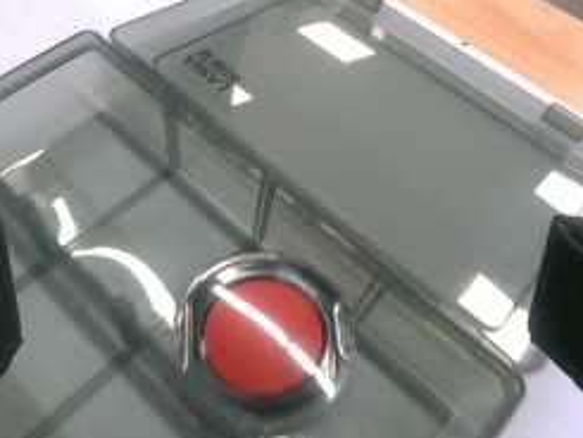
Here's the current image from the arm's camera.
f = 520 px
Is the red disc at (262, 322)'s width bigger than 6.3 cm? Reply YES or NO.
NO
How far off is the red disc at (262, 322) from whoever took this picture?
About 17.8 cm from the camera.
